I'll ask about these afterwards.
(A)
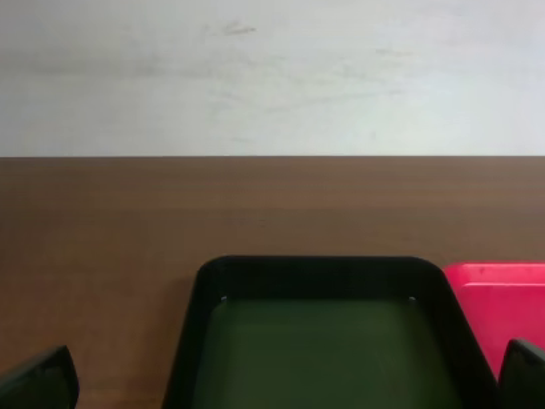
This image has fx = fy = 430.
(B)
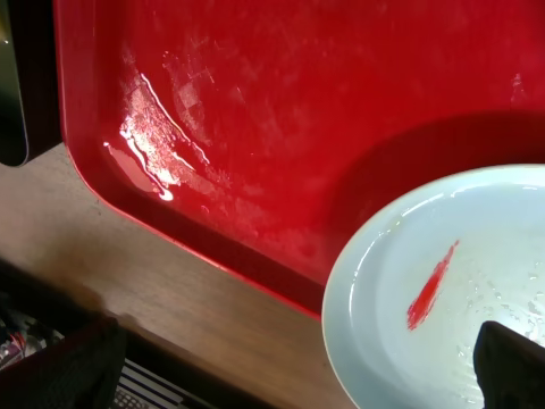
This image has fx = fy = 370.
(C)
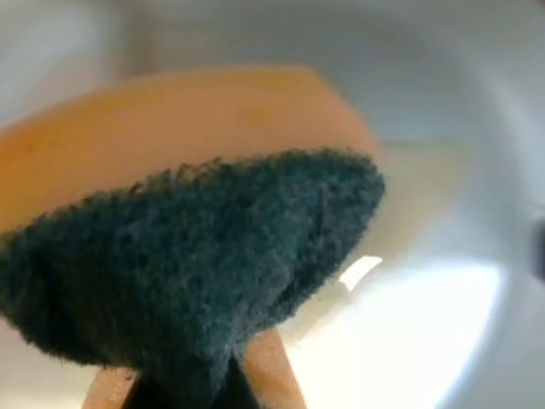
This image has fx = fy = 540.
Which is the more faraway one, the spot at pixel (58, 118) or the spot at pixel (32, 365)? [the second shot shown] spot at pixel (58, 118)
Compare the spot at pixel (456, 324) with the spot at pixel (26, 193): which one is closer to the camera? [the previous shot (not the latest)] spot at pixel (456, 324)
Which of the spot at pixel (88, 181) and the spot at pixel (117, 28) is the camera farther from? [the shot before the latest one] spot at pixel (88, 181)
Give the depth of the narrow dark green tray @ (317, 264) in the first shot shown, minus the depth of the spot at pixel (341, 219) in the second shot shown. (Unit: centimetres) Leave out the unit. 13.1
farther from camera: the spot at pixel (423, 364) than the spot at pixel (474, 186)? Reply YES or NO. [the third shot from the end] NO
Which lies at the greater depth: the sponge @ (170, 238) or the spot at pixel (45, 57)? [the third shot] spot at pixel (45, 57)
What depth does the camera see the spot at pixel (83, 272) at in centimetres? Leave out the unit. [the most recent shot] 7.9
